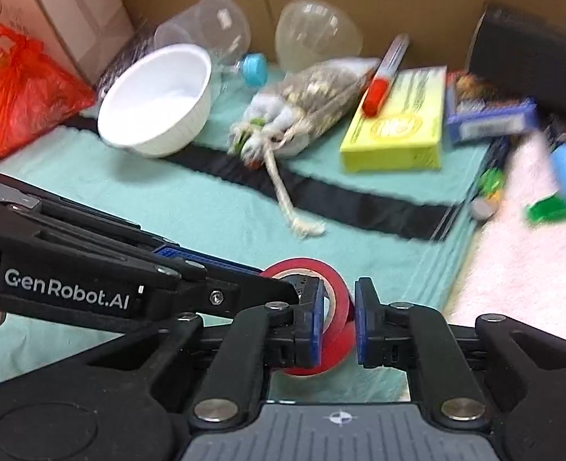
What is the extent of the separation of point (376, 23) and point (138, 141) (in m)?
0.246

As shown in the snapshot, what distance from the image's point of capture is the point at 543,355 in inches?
2.72

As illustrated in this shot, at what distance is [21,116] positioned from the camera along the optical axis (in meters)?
0.480

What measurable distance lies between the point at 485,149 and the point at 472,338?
197 mm

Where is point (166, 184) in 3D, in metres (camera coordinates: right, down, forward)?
(-0.094, -0.035, 0.328)

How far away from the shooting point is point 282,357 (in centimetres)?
9.3

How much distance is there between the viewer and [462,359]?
0.222 ft

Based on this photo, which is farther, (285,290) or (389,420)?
(285,290)

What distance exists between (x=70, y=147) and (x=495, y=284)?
17.72 inches

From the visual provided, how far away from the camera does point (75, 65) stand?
0.492 meters

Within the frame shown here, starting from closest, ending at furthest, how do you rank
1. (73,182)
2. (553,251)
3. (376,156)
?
(553,251)
(376,156)
(73,182)

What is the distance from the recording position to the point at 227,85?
1.434 ft

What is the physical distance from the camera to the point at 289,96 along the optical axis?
0.294 metres

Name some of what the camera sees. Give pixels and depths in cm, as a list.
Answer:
- black box [543, 65]: 21.1 cm
- red marker [381, 74]: 30.6 cm
- yellow box [398, 122]: 26.9 cm
- white bowl [157, 99]: 38.7 cm
- drawstring pouch [305, 102]: 29.3 cm
- blue box [488, 114]: 23.5 cm

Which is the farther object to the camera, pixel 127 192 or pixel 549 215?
pixel 127 192

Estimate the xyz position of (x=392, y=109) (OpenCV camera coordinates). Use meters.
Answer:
(0.079, -0.087, 0.286)

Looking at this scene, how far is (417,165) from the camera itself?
25.5 centimetres

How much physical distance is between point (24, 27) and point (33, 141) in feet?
0.509
